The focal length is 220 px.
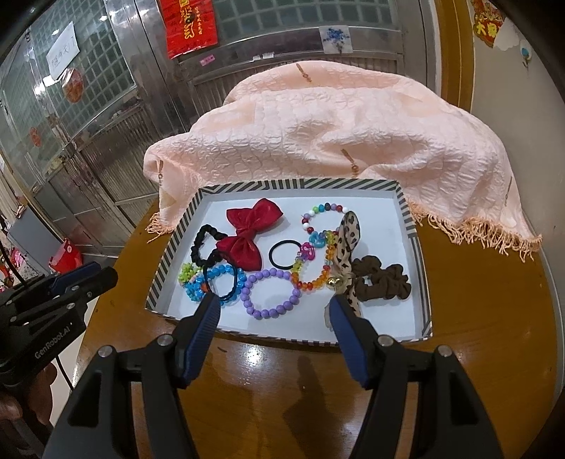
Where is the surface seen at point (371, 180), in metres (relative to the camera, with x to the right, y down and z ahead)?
(0.143, -0.089, 0.286)

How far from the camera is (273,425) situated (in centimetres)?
15.9

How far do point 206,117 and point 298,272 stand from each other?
0.379 m

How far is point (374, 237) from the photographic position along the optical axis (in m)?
0.267

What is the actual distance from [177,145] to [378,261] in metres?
0.395

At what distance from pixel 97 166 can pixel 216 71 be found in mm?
851

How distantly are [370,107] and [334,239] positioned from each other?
0.783 feet

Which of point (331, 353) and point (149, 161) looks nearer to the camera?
point (331, 353)

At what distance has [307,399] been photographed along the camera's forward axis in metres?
0.172

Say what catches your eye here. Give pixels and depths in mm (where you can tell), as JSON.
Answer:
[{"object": "blue bead bracelet", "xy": [212, 281]}, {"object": "thin black hair tie", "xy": [284, 255]}, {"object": "brown scrunchie", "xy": [383, 281], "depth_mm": 201}, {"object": "purple bead bracelet", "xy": [271, 294]}, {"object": "peach fringed cloth", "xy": [335, 134], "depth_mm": 312}, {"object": "leopard-print bow", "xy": [348, 240], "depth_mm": 231}]

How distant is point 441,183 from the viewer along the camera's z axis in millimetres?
242

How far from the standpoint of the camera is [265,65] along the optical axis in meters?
0.443

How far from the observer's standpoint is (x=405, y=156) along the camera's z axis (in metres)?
0.259

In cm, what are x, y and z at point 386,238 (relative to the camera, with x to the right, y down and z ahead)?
(15.0, -0.3, 26.2)

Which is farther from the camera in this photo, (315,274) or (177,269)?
(177,269)

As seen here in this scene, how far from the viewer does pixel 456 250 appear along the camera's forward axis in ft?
0.745

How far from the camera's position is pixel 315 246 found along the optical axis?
277 millimetres
